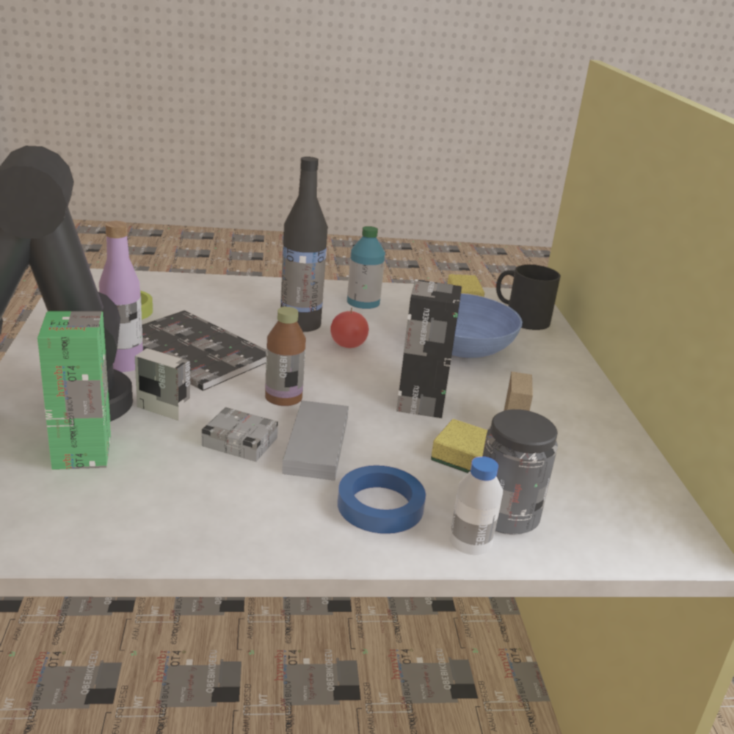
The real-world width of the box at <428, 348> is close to 0.07 m.
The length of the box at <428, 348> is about 0.20 m.
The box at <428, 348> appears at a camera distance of 1.20 m.
